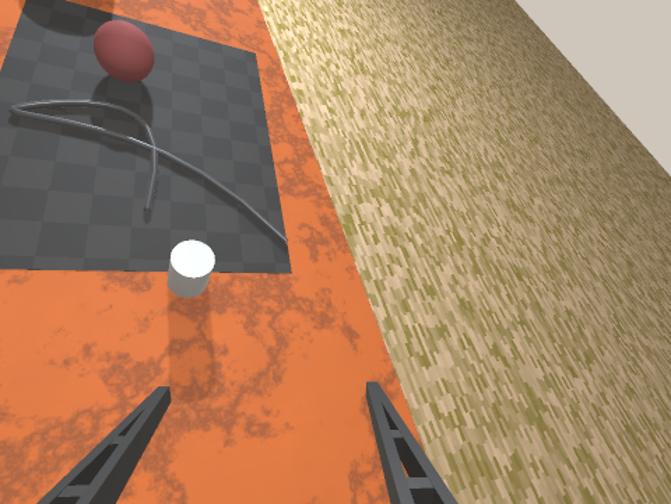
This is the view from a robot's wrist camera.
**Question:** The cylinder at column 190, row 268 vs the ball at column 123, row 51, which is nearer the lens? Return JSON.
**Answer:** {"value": "cylinder"}

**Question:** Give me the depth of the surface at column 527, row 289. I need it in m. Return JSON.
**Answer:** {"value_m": 1.70}

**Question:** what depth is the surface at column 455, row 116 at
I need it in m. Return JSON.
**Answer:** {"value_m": 2.28}

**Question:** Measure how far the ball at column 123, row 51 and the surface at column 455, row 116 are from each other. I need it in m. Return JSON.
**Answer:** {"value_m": 2.25}

